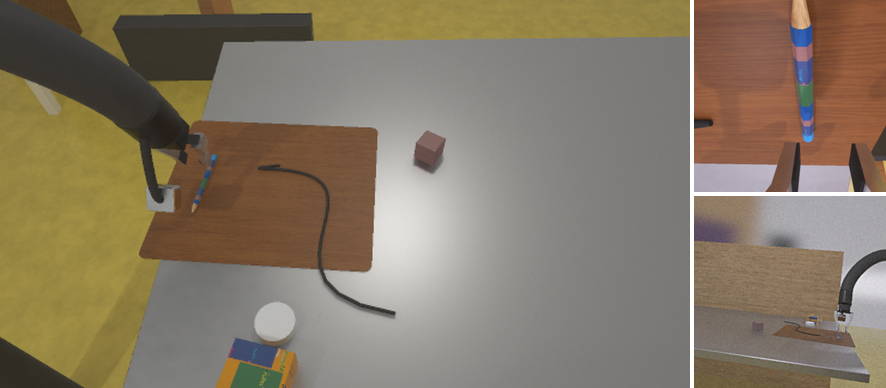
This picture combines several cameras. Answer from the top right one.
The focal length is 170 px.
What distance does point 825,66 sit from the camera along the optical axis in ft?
0.34

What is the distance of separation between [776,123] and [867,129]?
86mm

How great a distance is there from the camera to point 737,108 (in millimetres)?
150

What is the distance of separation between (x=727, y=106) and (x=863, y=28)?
0.12 metres

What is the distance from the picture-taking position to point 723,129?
183 mm

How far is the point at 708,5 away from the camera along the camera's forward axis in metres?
0.09

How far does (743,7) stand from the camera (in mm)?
83

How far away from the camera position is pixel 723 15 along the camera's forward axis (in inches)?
3.45

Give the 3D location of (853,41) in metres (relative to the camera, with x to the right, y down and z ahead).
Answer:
(0.033, -0.029, 0.087)

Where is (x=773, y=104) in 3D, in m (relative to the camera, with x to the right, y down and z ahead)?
(-0.012, 0.007, 0.140)

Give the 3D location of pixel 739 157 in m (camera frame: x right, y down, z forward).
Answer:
(-0.066, 0.082, 0.243)

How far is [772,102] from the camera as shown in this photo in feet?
0.45

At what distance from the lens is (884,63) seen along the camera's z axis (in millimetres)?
95

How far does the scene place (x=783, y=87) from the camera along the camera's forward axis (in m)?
0.12
